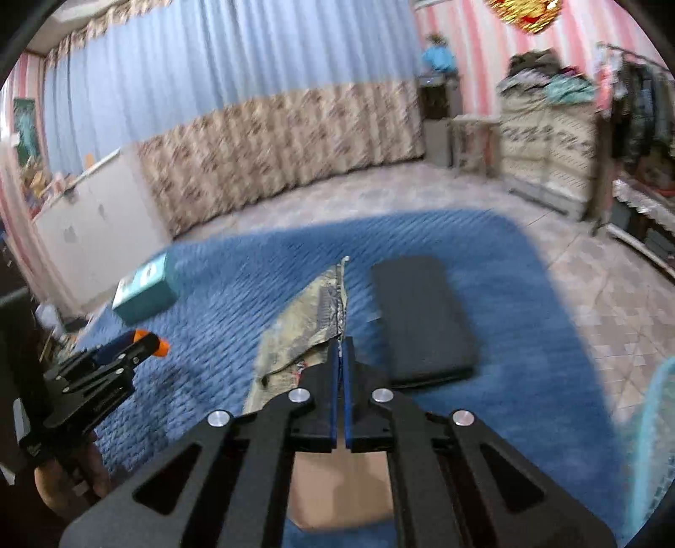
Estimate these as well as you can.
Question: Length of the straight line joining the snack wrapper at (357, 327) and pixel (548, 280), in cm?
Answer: Snack wrapper not visible.

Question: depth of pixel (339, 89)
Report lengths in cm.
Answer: Roughly 201.7cm.

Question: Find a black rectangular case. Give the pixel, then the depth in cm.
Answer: (422, 321), 20.8cm

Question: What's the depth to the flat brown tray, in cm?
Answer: Roughly 12.3cm.

